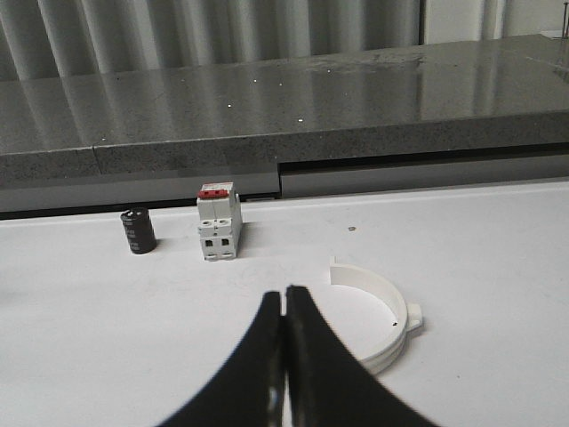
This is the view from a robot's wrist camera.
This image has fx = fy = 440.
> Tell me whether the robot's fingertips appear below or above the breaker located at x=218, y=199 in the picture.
Below.
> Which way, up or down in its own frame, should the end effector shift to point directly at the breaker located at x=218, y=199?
Down.
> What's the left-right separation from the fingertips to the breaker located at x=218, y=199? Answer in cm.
Left: 7.2 cm.
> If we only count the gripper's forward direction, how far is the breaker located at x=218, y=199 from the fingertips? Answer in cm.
33.5 cm.
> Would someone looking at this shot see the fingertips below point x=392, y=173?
Yes.
